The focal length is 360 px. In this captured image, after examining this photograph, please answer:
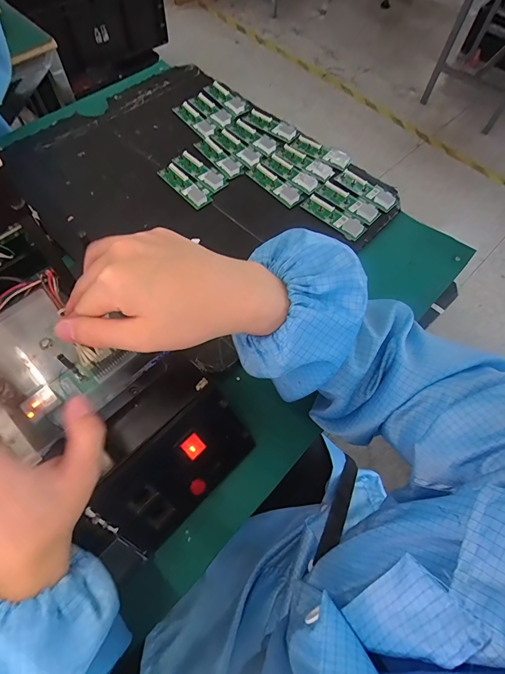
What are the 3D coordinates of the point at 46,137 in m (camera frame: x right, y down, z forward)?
(-0.343, -0.331, 0.595)

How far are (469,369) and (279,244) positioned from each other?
19.0 cm

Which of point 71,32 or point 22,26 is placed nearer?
point 22,26

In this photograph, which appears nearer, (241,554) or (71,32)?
(241,554)

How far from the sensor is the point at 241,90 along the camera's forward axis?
7.786ft

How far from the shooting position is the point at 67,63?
4.658ft

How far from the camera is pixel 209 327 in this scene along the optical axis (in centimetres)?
22.7

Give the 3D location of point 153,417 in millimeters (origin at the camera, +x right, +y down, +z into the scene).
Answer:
(-90, 73, 325)

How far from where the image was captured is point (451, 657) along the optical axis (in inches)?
6.78

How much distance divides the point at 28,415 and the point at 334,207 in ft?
1.536

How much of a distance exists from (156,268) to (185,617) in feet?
1.607

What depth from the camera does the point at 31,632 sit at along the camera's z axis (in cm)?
20.2

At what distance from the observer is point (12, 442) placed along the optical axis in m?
0.285

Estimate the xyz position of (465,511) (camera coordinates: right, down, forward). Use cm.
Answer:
(12.6, 10.3, 21.2)

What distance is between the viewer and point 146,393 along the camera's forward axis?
32.6 centimetres

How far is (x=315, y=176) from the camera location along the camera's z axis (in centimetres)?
56.7

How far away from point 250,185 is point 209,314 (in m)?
0.412

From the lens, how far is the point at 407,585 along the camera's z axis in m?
0.202

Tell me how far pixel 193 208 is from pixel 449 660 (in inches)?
21.03

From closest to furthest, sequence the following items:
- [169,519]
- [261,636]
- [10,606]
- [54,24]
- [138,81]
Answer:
[10,606] → [169,519] → [261,636] → [138,81] → [54,24]

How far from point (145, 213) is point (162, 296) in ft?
1.239

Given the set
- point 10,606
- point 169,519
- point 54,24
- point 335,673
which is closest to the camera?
point 335,673

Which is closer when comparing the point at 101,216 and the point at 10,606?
the point at 10,606
